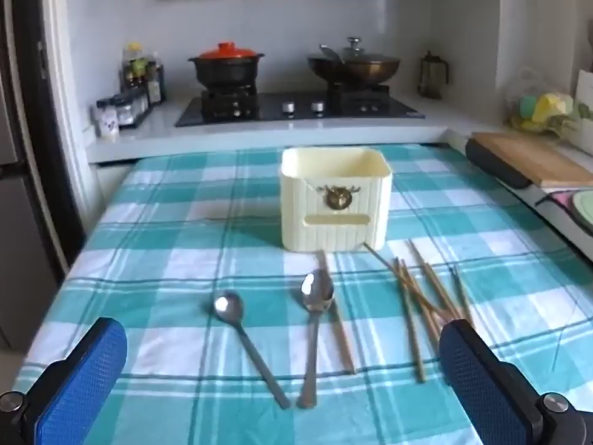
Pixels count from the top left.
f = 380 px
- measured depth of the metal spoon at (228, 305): 45 centimetres
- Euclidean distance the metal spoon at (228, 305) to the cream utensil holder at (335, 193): 21 centimetres
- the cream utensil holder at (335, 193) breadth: 16 centimetres
